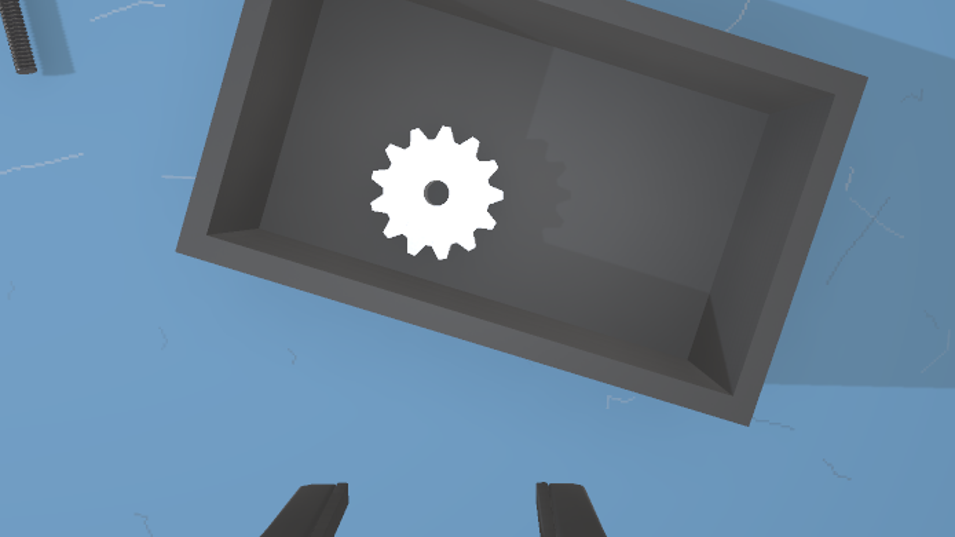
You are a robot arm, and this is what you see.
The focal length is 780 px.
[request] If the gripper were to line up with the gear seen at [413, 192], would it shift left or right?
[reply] That's left.
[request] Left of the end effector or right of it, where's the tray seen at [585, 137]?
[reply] My answer: right.
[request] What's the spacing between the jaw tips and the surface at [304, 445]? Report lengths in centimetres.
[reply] 12.1 centimetres in a straight line.
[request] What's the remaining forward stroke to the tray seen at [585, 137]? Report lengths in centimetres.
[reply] Roughly 10.7 centimetres ahead of the tips.
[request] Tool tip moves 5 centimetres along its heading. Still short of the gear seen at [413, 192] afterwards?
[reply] Yes.
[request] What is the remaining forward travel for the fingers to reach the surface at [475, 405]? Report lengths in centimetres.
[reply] Something like 10.7 centimetres.
